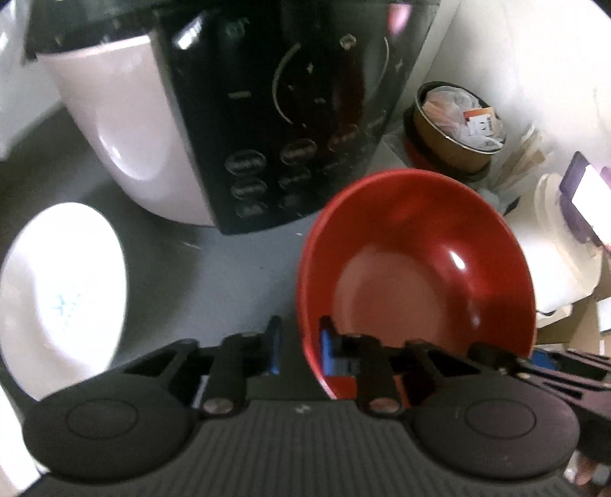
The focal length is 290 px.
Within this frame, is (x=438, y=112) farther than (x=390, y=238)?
Yes

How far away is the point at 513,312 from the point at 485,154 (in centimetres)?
47.4

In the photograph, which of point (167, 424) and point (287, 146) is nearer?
point (167, 424)

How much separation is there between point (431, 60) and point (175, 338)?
921 mm

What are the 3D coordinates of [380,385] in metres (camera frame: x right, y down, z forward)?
(0.021, 0.035, 0.068)

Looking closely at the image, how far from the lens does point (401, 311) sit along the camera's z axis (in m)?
0.20

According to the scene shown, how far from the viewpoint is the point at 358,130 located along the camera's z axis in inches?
5.58

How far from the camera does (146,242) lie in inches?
8.66

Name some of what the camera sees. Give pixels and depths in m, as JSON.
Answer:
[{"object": "red bowl", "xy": [416, 263], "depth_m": 0.212}, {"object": "white plate", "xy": [60, 287], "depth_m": 0.191}]

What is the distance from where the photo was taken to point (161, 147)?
4.69 inches

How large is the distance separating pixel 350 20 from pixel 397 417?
11.9cm

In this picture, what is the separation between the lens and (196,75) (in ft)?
0.26

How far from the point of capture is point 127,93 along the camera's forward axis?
0.279 feet

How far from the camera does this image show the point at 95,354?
17.4cm

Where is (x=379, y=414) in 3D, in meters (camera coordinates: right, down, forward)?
(0.017, 0.037, 0.055)

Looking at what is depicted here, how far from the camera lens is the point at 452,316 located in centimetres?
20.0

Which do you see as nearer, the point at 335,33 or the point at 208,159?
the point at 335,33

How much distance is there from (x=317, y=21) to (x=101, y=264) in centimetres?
23.2
